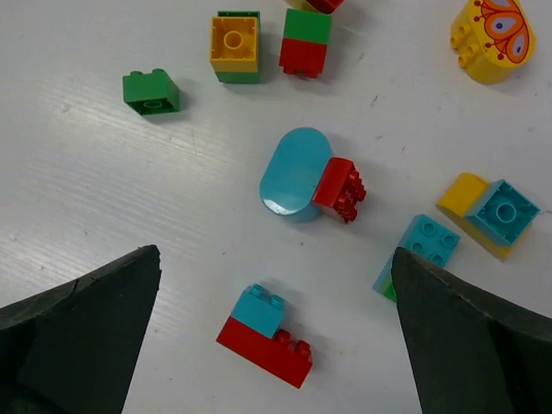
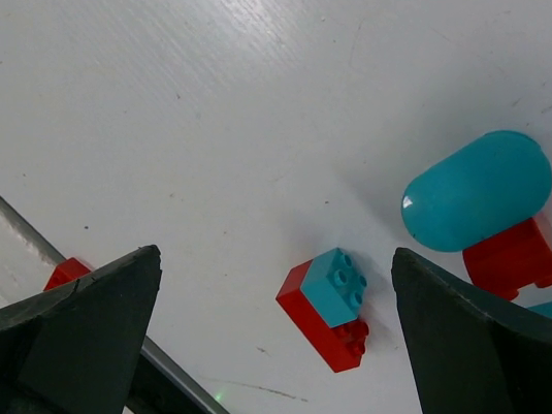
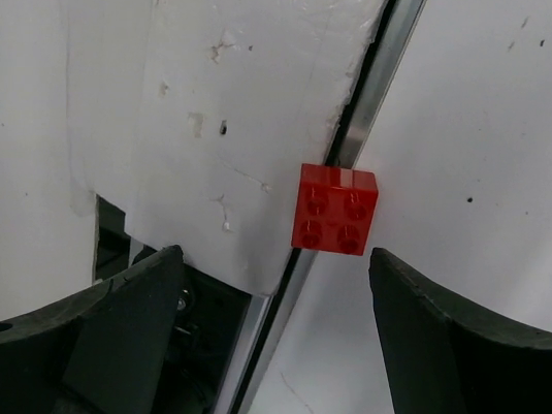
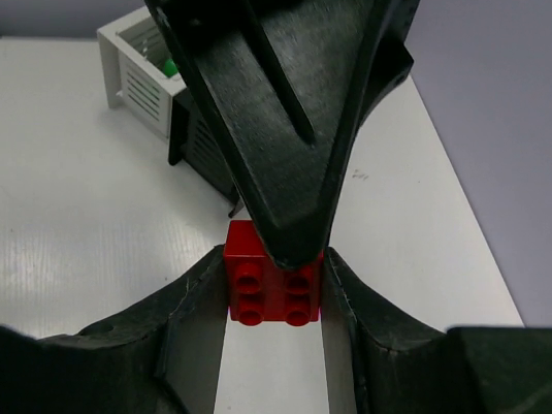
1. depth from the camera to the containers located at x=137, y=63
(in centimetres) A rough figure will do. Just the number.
41
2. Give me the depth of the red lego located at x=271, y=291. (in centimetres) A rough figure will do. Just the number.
13
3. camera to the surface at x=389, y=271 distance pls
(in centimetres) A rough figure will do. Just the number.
53
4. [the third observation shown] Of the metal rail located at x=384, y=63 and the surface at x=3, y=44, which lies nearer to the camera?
metal rail located at x=384, y=63
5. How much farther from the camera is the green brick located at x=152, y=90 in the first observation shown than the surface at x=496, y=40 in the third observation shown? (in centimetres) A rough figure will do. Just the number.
15
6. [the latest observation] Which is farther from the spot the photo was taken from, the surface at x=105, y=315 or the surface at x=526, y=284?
surface at x=526, y=284
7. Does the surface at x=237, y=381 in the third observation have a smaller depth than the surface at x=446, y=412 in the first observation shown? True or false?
false
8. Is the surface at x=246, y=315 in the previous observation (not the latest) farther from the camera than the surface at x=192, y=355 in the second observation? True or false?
false
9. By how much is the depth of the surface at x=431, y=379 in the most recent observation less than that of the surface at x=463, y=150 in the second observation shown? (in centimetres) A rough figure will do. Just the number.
13
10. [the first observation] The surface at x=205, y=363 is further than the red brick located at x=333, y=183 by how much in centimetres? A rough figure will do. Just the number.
5
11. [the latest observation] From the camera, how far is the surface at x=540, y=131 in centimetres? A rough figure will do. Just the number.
50
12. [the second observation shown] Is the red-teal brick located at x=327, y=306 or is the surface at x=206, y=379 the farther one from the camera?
surface at x=206, y=379
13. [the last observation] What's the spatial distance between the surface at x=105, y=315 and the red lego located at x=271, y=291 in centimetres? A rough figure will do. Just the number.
35
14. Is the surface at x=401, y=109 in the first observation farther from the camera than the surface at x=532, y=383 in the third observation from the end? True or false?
true
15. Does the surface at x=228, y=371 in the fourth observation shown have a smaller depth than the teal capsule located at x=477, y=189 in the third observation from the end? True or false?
false
